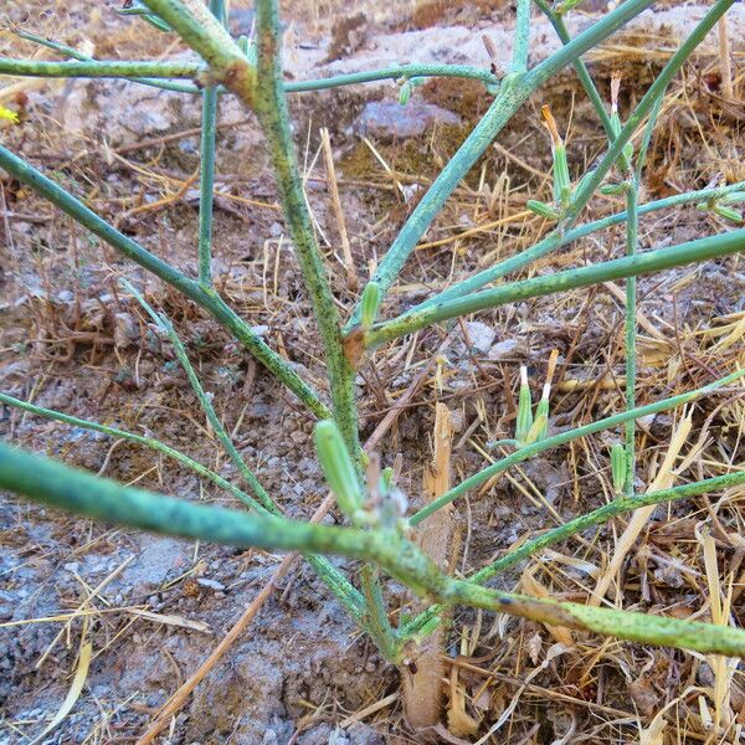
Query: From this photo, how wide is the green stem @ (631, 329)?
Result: Roughly 0.3cm
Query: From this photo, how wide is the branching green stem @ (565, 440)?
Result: Roughly 0.3cm
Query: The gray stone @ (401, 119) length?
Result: Roughly 5.9cm
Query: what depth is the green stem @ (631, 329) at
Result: Roughly 33.7cm
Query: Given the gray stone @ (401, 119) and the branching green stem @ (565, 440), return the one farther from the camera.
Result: The gray stone
